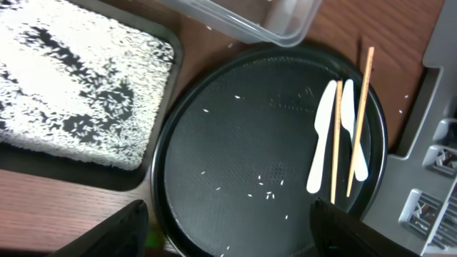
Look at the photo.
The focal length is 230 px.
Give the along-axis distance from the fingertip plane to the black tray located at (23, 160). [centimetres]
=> About 13.5cm, forward only.
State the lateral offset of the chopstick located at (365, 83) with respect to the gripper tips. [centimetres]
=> From here, 19.3cm to the right.
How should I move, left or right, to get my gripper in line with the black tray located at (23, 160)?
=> From what I can see, left.
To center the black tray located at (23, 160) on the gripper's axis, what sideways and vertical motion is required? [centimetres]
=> Move 22.3cm to the left and 6.8cm down.
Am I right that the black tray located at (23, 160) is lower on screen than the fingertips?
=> No.
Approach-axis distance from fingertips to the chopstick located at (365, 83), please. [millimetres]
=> It's 251mm.
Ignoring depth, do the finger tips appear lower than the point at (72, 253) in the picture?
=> No.
